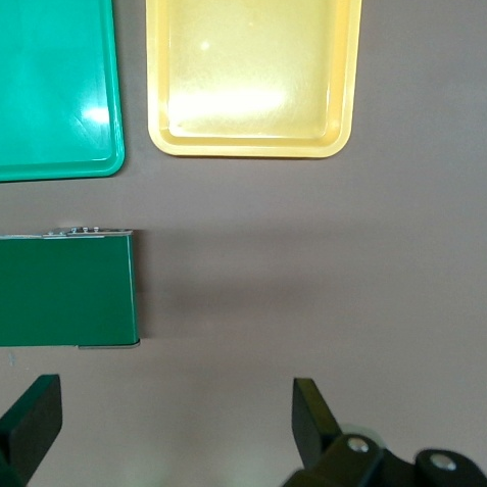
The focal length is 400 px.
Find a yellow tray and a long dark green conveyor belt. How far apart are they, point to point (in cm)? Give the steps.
Yellow tray: pixel (343, 90), depth ≈ 51.1 cm
Long dark green conveyor belt: pixel (0, 291), depth ≈ 51.5 cm
Gap across the image ≈ 51.9 cm
Depth gap = 51.5 − 51.1 = 0.4 cm
Total distance = √(gap across the image² + depth gap²) = √(51.9² + 0.4²) = 51.9 cm
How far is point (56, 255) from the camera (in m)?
0.507
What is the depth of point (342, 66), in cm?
50.7
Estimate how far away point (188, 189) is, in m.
0.554
